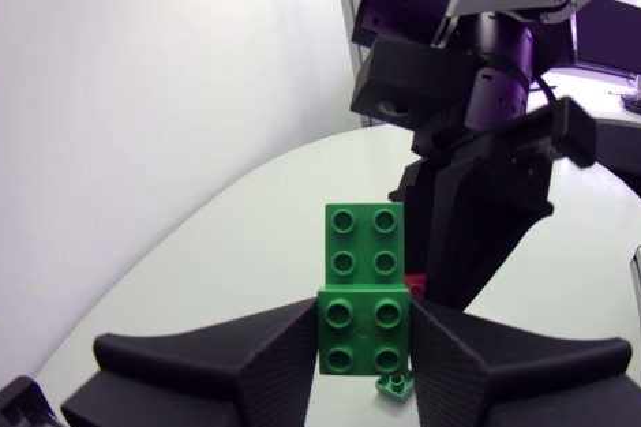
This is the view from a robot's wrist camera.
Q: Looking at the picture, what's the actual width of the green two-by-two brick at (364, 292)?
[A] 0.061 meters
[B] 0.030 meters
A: B
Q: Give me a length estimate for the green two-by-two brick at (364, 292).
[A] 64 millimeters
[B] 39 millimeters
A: A
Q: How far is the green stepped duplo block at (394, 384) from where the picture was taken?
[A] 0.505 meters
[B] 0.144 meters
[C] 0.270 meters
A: C
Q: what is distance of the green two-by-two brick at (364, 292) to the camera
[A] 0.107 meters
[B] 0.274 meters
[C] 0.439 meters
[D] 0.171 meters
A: A
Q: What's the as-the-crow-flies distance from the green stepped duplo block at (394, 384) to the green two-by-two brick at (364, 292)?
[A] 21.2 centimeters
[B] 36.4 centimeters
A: A
